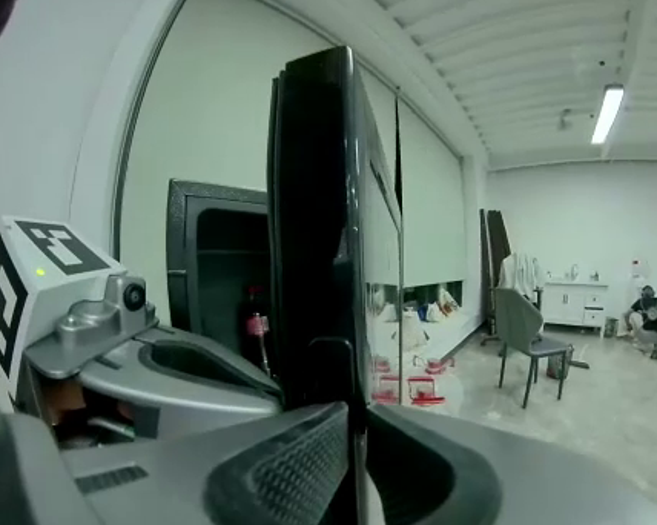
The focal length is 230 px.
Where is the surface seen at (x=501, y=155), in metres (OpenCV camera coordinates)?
(2.933, -1.951, 3.258)

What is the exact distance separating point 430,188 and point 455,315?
152.3 cm

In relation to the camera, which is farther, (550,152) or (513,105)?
(550,152)

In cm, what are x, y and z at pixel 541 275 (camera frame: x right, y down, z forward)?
(252.2, 10.1, 211.2)

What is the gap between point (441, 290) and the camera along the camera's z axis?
98.75 inches

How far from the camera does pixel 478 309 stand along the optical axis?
2.904m

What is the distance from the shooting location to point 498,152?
321.5 centimetres

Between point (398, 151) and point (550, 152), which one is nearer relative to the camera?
point (398, 151)

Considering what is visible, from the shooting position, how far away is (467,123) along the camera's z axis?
8.430ft

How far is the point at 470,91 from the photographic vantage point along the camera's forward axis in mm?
2051

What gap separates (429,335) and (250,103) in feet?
6.903

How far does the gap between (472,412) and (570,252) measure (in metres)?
3.344

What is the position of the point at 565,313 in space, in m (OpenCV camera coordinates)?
(3.458, 0.683, 2.336)

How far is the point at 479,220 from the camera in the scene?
2911 mm

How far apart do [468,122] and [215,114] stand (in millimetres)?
3168

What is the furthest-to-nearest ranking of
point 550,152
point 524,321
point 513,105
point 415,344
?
point 550,152, point 513,105, point 415,344, point 524,321

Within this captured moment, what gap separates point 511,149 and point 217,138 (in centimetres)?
427.9

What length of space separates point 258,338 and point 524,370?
238.1cm

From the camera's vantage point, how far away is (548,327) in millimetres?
2529

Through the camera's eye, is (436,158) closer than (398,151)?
No

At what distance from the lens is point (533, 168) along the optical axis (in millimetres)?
2977

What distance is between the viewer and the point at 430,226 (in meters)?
2.245

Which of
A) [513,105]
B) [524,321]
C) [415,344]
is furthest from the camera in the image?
[513,105]
